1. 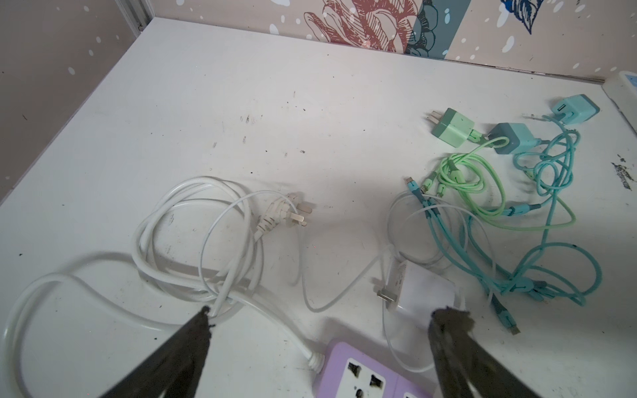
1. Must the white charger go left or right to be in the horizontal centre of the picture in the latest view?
left
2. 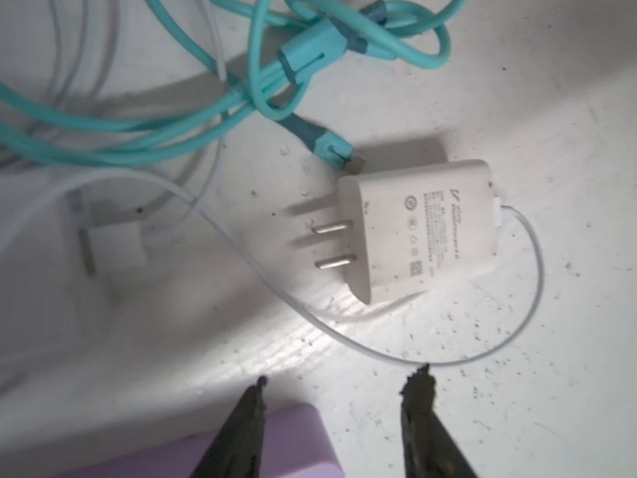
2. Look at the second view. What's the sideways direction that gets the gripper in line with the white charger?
right
